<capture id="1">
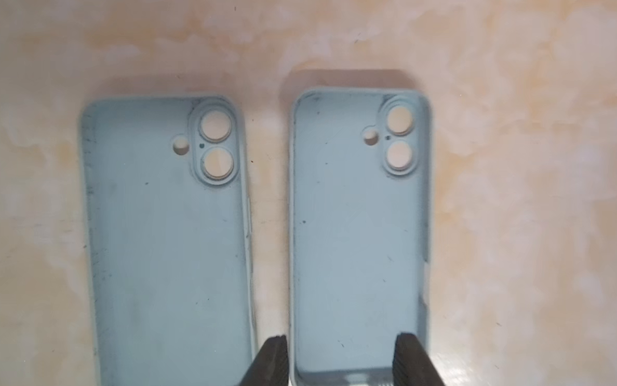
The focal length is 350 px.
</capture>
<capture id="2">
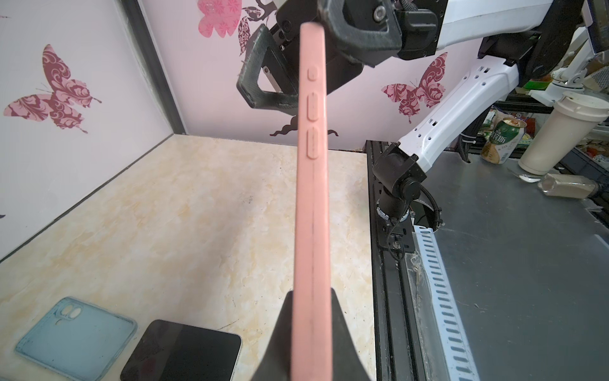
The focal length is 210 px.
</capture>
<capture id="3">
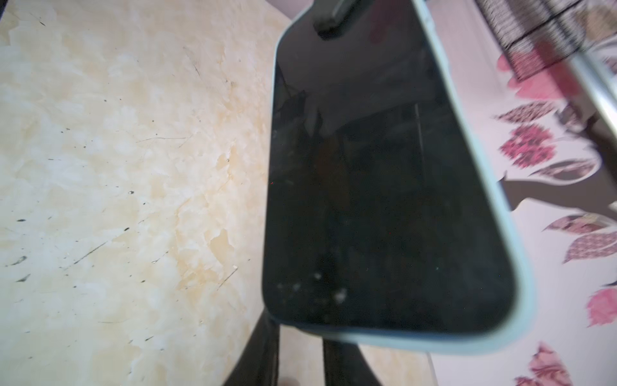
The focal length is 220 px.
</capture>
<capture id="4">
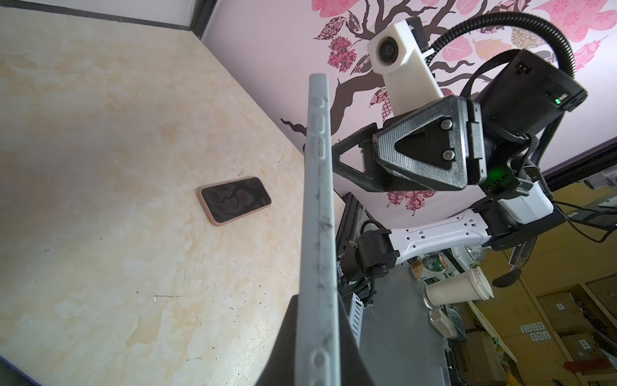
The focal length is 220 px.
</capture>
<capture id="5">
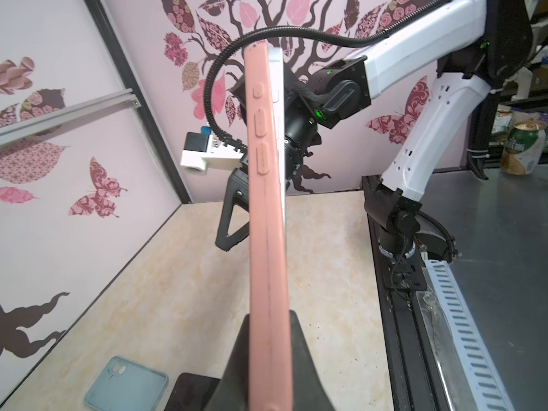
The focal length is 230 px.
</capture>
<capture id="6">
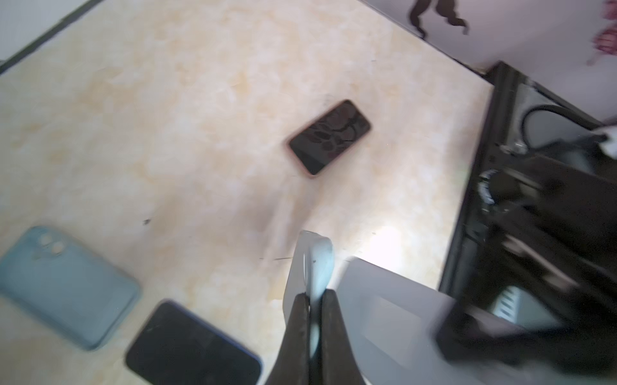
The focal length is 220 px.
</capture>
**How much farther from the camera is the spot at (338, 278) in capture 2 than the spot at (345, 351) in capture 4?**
13 in.

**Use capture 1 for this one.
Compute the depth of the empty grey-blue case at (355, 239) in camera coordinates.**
8 in.

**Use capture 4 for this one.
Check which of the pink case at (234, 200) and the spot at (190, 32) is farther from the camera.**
The spot at (190, 32).

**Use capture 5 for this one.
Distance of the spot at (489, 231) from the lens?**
19 in.

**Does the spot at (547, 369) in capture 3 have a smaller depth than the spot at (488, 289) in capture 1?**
No.

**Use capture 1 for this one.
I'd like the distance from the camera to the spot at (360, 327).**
8 in.

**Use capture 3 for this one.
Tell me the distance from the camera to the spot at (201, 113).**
13 in.

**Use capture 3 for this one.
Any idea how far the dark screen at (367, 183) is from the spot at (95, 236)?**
10 in.

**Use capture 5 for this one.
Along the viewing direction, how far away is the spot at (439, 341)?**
14 in.

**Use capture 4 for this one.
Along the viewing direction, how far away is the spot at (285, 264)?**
17 in.

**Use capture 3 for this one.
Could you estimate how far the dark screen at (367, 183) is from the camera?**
3 in.

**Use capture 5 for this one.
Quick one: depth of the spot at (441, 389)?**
13 in.

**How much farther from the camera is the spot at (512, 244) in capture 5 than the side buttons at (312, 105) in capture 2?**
15 in.

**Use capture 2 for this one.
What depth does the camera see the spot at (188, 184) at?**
23 in.

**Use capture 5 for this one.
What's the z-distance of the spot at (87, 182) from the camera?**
26 in.

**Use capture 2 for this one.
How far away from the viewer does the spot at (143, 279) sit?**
15 in.

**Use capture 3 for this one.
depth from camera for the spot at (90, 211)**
8 in.

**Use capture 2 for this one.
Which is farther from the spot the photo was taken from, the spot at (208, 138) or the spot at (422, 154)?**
The spot at (208, 138).

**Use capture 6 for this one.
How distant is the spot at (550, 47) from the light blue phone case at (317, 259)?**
26 in.

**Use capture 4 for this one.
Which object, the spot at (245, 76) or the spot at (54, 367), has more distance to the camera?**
The spot at (245, 76).

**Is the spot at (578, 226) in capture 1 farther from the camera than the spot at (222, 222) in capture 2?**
No.

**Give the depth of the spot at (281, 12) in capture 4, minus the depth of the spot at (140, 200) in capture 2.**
4 in.

